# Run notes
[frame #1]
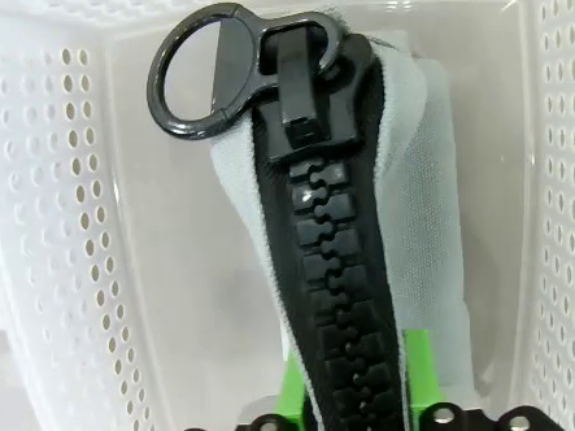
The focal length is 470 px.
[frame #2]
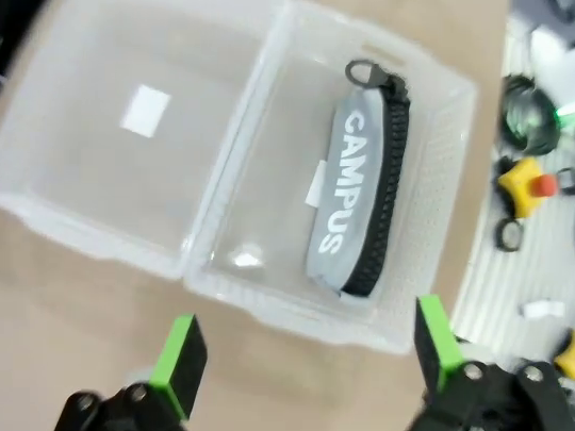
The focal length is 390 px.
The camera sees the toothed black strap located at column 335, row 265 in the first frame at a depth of 4 inches.
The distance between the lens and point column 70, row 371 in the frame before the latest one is 7 inches.
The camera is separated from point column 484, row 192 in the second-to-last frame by 7 inches.
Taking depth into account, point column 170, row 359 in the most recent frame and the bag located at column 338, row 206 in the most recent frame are 11 inches apart.
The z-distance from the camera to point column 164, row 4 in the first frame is 7 inches.
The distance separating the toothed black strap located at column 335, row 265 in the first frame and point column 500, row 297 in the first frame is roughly 5 inches.
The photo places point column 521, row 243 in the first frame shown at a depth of 7 inches.
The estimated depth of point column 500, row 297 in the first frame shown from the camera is 7 inches.
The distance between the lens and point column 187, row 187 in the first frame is 8 inches.
